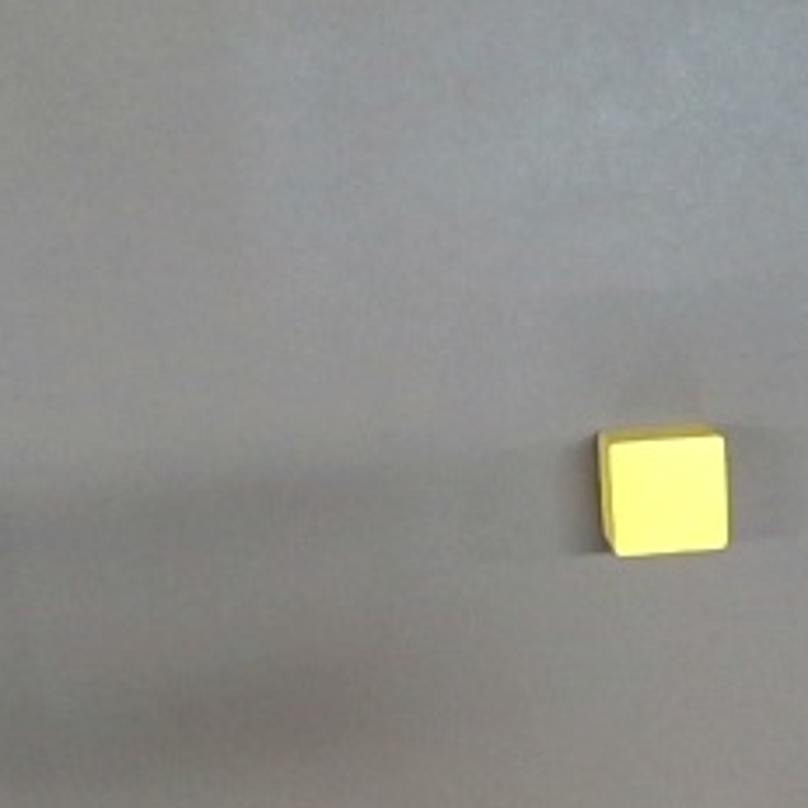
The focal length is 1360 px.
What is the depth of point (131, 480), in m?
0.63
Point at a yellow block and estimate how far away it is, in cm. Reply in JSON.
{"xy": [659, 477], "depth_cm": 57.9}
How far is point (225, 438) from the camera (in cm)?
62.2
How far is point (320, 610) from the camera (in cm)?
64.0
